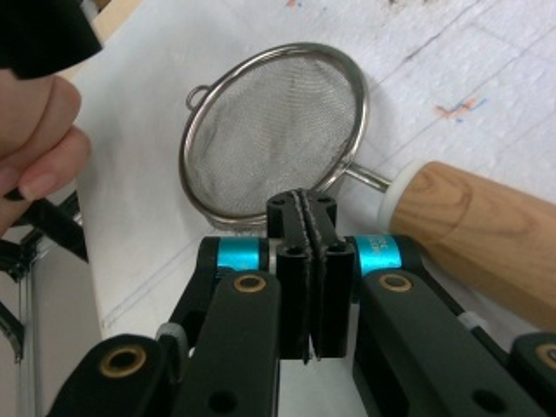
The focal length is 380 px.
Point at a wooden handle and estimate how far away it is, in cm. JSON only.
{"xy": [534, 254], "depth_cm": 7.2}
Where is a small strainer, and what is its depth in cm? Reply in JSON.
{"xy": [275, 127], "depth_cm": 14.3}
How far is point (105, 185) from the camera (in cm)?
19.2
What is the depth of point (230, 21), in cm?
19.0
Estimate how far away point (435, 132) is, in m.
0.109
